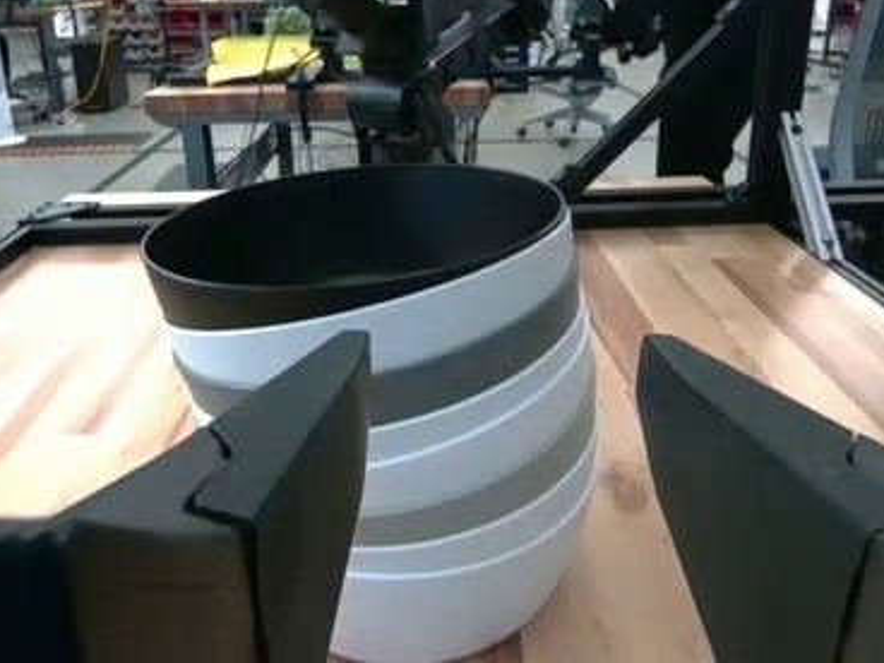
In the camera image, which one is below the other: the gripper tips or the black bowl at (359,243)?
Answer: the gripper tips
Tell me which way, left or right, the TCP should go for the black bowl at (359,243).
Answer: left
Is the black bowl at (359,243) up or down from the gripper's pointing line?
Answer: down
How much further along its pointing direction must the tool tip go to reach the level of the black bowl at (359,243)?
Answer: 0.245 m
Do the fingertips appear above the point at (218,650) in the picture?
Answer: yes
